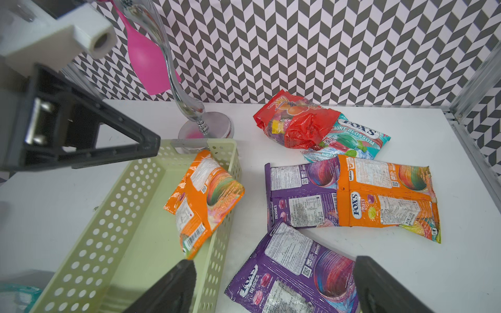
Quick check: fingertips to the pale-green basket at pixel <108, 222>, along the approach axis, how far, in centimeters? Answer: About 15.8 centimeters
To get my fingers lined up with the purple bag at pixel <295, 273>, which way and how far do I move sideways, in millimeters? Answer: 51 millimeters to the right
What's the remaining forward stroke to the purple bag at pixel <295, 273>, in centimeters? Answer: About 10.8 centimeters
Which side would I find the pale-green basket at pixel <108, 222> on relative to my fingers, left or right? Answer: Left
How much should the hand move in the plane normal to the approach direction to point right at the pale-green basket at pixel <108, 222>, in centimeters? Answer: 26.1 centimeters to the left and 12.7 centimeters down
